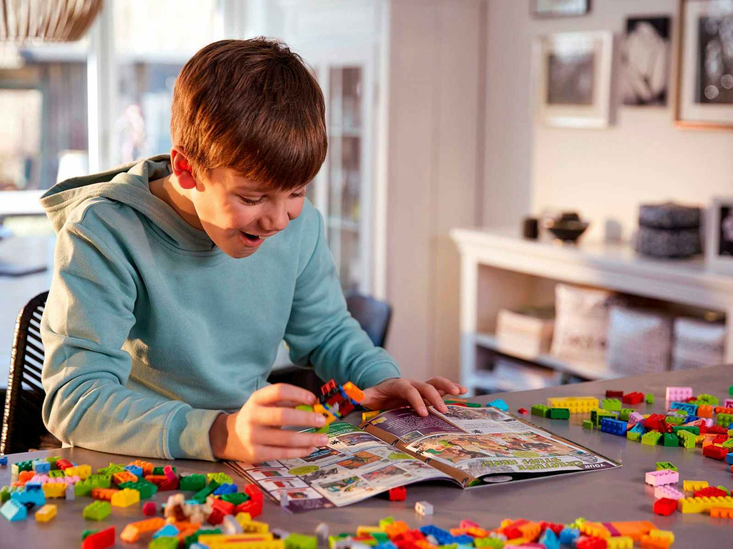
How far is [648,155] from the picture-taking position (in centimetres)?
336

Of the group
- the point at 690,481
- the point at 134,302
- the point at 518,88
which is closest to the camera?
the point at 690,481

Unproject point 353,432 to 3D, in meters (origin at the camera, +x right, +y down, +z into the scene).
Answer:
(-0.02, 0.22, 1.25)

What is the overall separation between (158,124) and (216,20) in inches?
24.8

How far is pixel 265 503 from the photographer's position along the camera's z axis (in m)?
1.01

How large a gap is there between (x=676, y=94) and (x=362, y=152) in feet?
4.75

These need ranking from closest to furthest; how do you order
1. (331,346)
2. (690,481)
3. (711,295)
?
(690,481)
(331,346)
(711,295)

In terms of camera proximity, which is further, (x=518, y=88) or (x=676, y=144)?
(x=518, y=88)

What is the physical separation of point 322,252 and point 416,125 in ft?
7.81

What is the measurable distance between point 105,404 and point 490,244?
252 cm

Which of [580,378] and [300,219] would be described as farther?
[580,378]

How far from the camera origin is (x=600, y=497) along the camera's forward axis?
107 centimetres

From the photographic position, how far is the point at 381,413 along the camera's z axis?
1338 mm

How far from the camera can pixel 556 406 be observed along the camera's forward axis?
139cm

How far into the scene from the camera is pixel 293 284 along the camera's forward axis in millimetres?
1588

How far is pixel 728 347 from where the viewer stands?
266cm

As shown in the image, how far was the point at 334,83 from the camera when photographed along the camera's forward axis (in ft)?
13.9

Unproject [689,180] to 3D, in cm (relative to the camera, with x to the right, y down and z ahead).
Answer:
(115, -34, 321)

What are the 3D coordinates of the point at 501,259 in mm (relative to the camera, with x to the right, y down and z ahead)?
(522, -59, 3490)

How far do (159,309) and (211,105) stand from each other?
35 centimetres

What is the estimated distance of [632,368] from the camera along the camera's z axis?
3.02m

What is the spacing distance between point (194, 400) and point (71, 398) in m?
0.31

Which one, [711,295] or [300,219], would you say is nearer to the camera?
[300,219]
